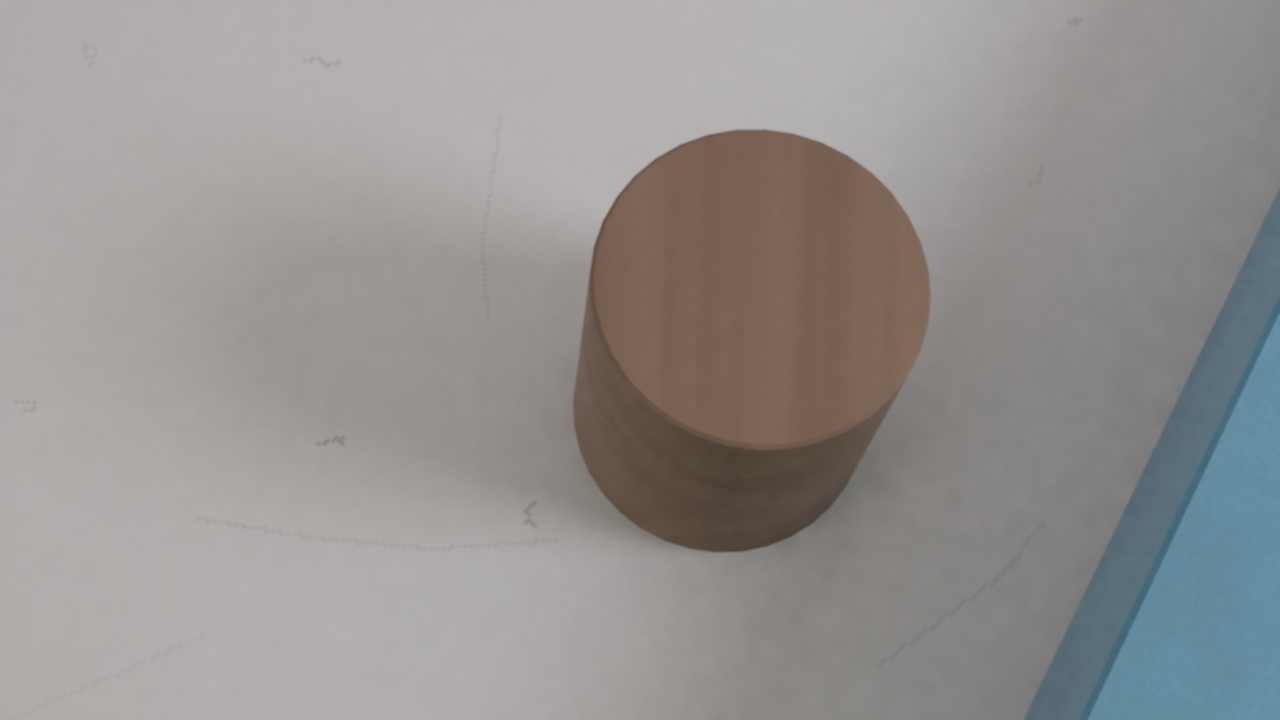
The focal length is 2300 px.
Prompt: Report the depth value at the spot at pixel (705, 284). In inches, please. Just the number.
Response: 11.2

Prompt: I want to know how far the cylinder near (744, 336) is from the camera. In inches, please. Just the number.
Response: 11.1

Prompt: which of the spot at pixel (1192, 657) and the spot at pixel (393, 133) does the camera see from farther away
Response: spot at pixel (393, 133)

